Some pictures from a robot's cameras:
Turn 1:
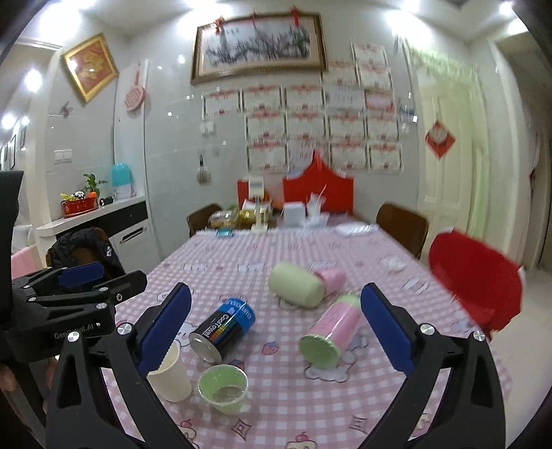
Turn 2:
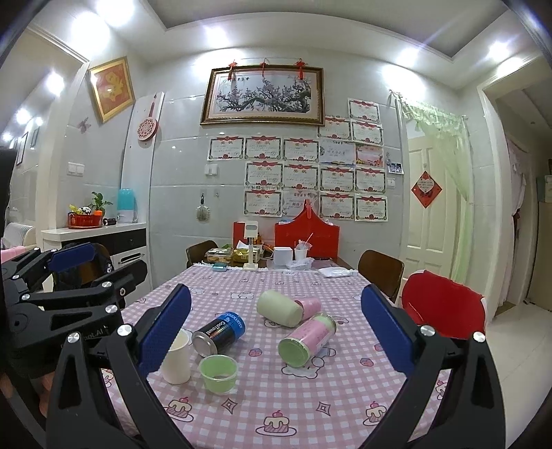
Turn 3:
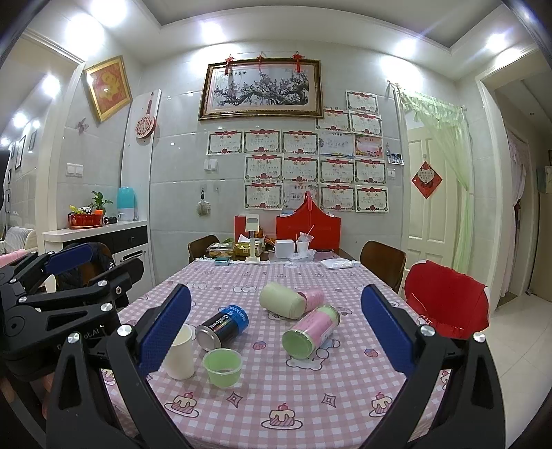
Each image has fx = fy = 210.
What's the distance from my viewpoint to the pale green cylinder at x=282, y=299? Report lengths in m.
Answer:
0.50 meters
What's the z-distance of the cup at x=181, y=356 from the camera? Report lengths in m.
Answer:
0.26 meters
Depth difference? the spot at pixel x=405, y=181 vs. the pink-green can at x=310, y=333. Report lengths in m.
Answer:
1.13 meters
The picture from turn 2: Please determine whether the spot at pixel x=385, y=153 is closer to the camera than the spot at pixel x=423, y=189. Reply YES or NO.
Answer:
YES
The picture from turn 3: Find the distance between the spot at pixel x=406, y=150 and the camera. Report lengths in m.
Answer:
1.44 meters
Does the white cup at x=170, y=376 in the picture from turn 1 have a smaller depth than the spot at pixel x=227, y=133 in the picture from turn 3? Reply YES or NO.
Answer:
YES
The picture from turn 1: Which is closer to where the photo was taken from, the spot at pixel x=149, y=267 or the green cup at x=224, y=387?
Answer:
the green cup at x=224, y=387
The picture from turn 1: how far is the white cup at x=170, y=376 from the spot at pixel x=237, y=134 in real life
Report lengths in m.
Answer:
1.38 meters
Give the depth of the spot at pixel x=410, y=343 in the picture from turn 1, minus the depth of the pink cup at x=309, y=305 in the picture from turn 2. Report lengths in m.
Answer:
-0.47 meters
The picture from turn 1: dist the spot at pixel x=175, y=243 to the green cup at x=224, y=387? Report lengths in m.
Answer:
1.50 meters
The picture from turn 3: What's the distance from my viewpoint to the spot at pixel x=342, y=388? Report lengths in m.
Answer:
0.26 meters
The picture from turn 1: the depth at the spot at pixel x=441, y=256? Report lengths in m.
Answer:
0.59 meters
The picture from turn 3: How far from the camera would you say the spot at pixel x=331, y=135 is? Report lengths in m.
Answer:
1.46 meters
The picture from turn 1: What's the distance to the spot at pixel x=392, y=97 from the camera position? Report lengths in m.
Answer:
1.15 meters
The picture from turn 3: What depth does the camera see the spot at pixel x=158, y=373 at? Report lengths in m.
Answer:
0.26 meters
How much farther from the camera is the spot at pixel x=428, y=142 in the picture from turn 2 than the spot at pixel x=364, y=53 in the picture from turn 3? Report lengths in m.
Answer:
0.51 meters
